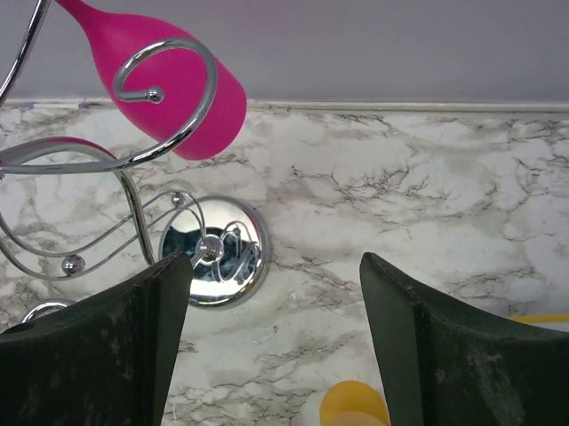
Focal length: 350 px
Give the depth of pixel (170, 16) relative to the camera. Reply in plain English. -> Pixel (170, 16) has a depth from the camera of 352mm.
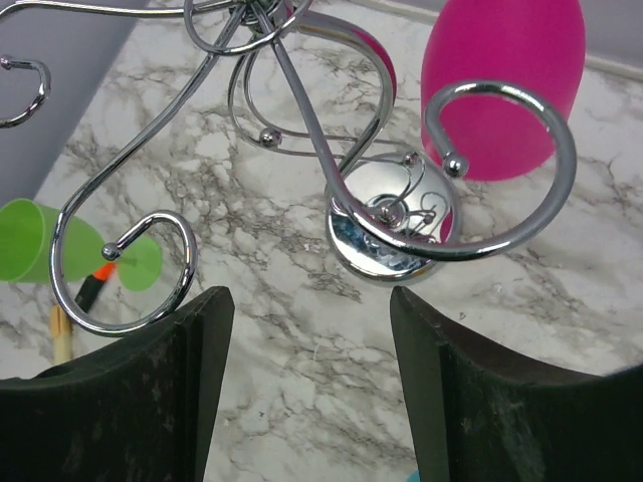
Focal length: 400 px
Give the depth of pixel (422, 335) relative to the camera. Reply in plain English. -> Pixel (422, 335) has a depth from the camera of 97mm.
